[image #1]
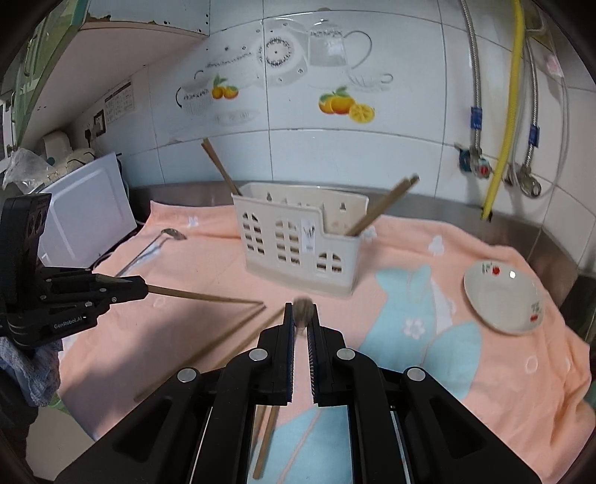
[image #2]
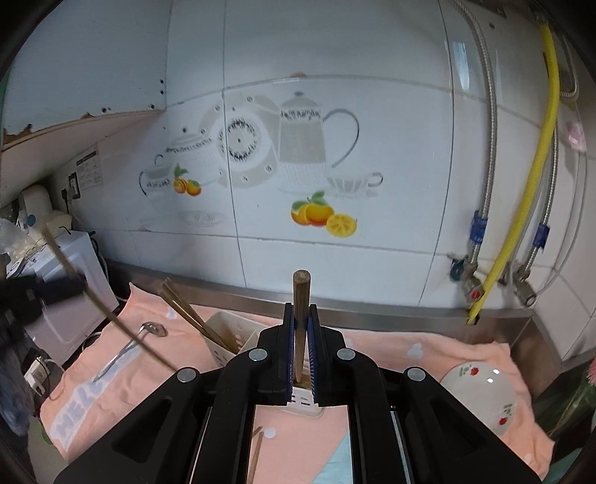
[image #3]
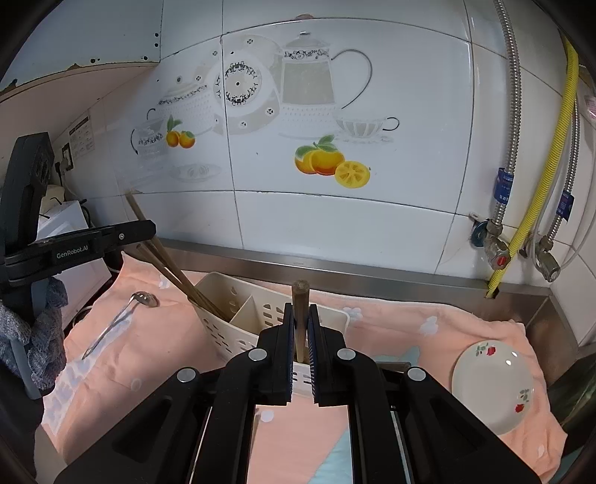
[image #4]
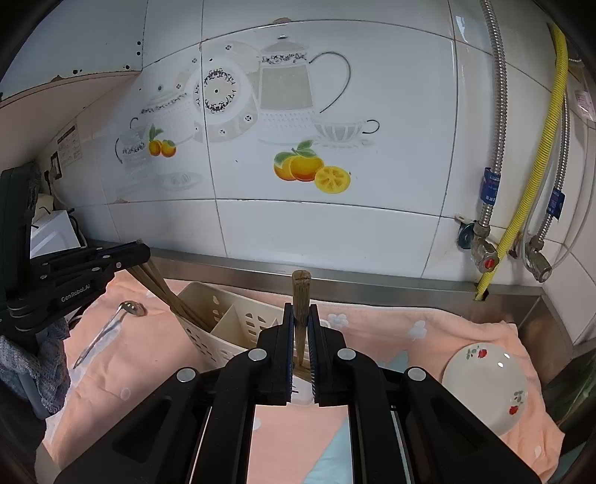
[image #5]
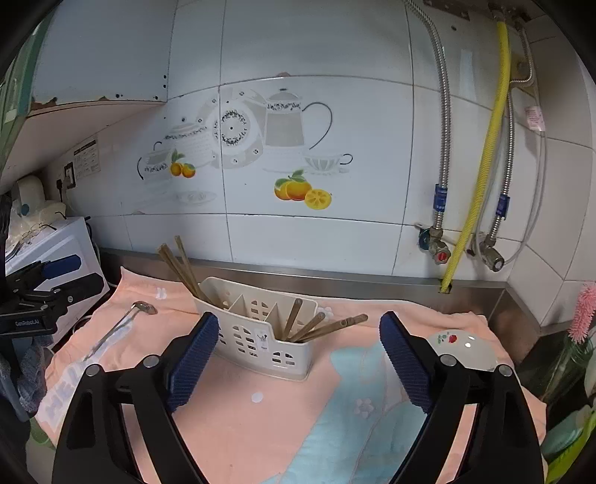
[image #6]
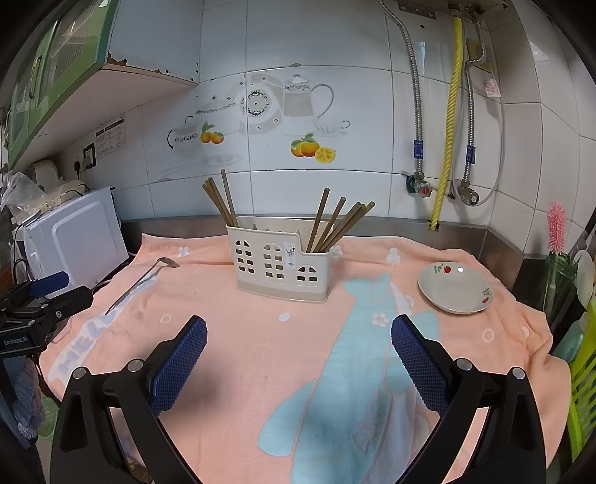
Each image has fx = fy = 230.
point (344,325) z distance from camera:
0.380 m
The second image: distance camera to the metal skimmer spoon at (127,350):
0.386 m
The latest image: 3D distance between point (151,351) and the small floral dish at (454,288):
0.620 m
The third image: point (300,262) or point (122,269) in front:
point (300,262)
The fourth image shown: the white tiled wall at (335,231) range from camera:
0.322 m
